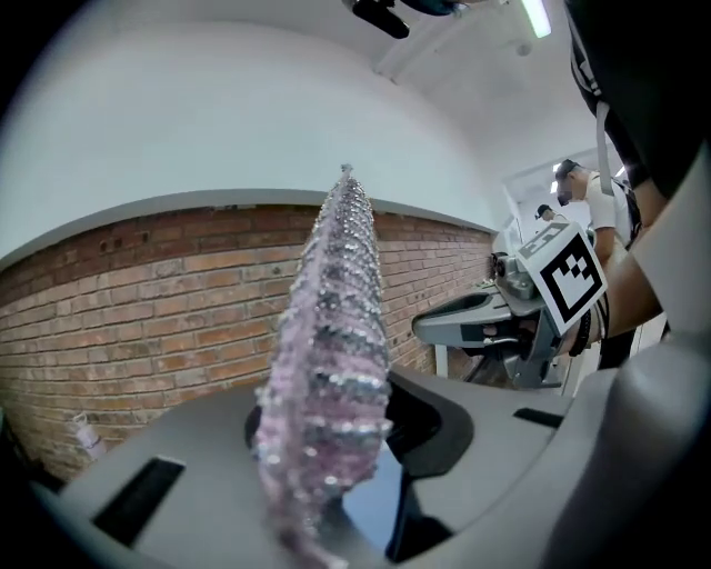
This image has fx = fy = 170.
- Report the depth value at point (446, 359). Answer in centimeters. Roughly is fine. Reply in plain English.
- In this image, the depth of point (446, 359) is roughly 94 centimeters.
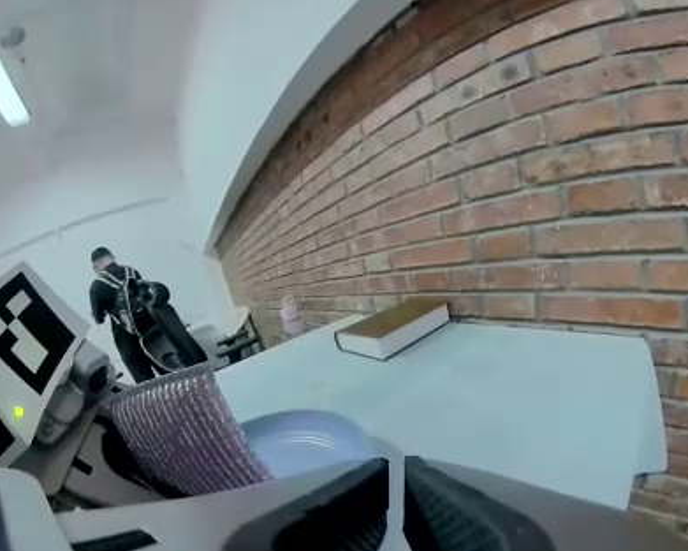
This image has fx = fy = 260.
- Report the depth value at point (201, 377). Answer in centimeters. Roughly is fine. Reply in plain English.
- In this image, the depth of point (201, 377) is roughly 14 centimeters.
